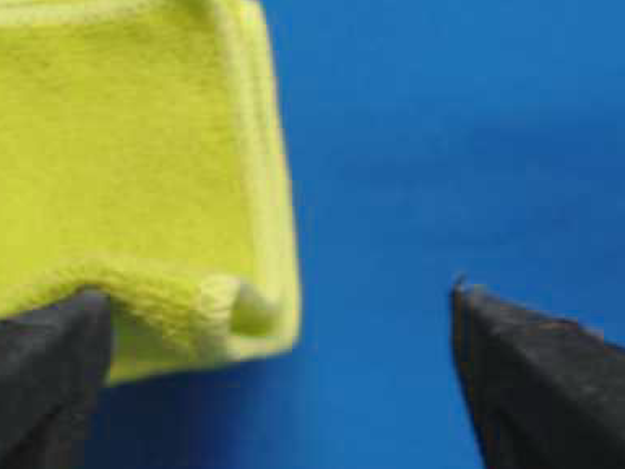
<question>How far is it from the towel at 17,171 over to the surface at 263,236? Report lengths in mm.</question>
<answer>46 millimetres</answer>
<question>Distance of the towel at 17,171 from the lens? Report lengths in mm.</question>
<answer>184 millimetres</answer>
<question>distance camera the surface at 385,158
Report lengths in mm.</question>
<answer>210 millimetres</answer>
